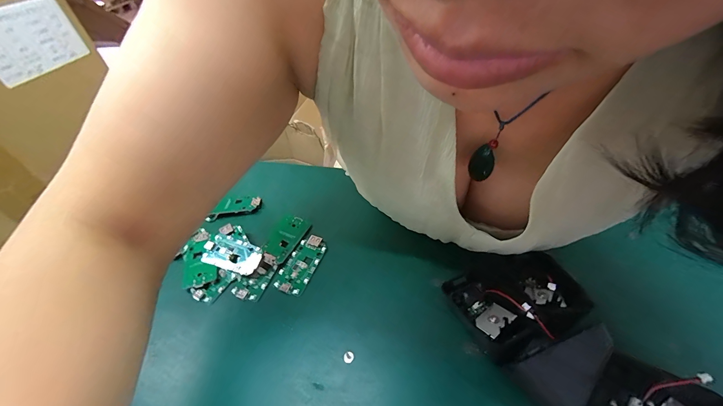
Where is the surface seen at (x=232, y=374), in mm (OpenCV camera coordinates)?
(-128, 171, 307)

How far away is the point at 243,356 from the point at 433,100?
30.3 centimetres

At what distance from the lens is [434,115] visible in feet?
0.612

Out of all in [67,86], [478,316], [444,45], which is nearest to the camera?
[444,45]

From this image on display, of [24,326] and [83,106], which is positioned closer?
[24,326]

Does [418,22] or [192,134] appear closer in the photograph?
[418,22]

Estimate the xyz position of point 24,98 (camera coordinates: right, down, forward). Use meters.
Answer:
(-0.343, -0.106, 0.314)

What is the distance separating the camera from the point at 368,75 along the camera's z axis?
18.0 centimetres

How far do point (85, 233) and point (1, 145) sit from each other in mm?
269

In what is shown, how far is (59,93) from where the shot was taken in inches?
13.49

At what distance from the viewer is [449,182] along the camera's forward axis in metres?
0.209

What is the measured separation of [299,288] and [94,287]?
155mm

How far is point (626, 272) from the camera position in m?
0.281

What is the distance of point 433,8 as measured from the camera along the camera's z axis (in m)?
0.070

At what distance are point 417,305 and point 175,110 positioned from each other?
24.7 centimetres

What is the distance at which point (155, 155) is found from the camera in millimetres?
163

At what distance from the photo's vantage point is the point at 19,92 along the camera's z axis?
30.9 cm

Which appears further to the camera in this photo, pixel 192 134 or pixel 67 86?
pixel 67 86

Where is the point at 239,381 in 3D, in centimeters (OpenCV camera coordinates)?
(-12.1, 17.6, 30.5)

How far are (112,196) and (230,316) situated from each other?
0.211m

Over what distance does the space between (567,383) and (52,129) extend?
521mm

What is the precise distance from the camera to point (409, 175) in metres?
0.226

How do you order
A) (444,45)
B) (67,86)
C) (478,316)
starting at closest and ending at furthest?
(444,45)
(478,316)
(67,86)
